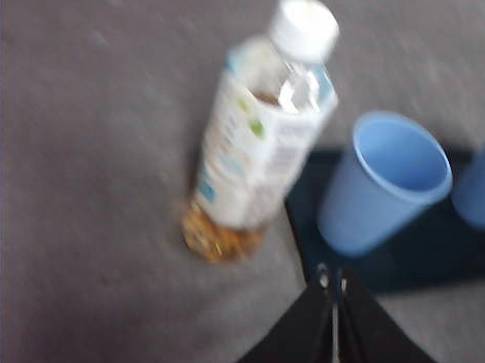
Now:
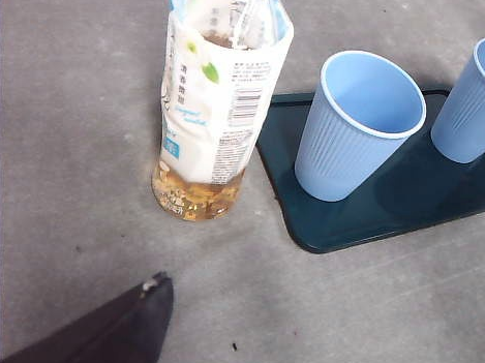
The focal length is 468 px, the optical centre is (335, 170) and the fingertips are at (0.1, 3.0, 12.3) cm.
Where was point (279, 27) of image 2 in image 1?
[323, 93]
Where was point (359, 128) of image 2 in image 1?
[385, 188]
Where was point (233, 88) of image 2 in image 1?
[274, 144]
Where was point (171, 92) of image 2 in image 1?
[215, 142]
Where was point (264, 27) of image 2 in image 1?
[309, 92]
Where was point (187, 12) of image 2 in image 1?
[243, 74]
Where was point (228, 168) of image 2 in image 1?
[258, 216]
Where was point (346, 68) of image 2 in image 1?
[378, 132]
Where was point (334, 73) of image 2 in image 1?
[366, 136]
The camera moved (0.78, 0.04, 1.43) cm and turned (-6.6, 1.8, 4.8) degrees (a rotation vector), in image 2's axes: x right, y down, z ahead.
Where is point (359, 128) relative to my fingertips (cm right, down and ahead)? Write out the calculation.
Match in image 1: (385, 188)
Lens distortion: small
With the camera's turn undone = (385, 188) rotated by (6.6, -1.8, -4.8) degrees = (369, 130)
Disparity in x = 369 − 359 = 10 px
Pixels from centre = 369 − 335 = 34 px
Depth = (focal length × move right − pixels from centre × move ahead) ÷ disparity = (468 × 0.78 − 34 × 1.43) ÷ 10 = (365.04 − 48.62) ÷ 10 = 316.42 ÷ 10 = 31.6 cm
Right of the camera = (x − centre x) × depth ÷ focal length = (359 − 335) × 31.6 ÷ 468 = 1.6 cm
Down from the camera = (y − centre y) × depth ÷ focal length = (128 − 170) × 31.6 ÷ 468 = -2.8 cm
From the fingertips = (right, down, depth) − fingertips = (1.6, -2.8, 31.6) − (0.1, 3.0, 12.3) = (1.5, -5.8, 19.3) cm
Is that point where the fingertips would close? no
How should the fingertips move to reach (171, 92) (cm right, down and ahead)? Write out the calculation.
Match in image 1: (215, 142)
Lens distortion: small
With the camera's turn undone = (215, 142) rotated by (6.6, -1.8, -4.8) degrees = (193, 98)
Disparity in x = 193 − 171 = 22 px
Pixels from centre = 193 − 335 = -142 px
Depth = (focal length × move right − pixels from centre × move ahead) ÷ disparity = (468 × 0.78 − (-142) × 1.43) ÷ 22 = (365.04 − (-203.06)) ÷ 22 = 568.1 ÷ 22 = 25.8 cm
Right of the camera = (x − centre x) × depth ÷ focal length = (171 − 335) × 25.8 ÷ 468 = -9.0 cm
Down from the camera = (y − centre y) × depth ÷ focal length = (92 − 170) × 25.8 ÷ 468 = -4.3 cm
From the fingertips = (right, down, depth) − fingertips = (-9.0, -4.3, 25.8) − (0.1, 3.0, 12.3) = (-9.1, -7.3, 13.5) cm
Is that point where the fingertips would close? no
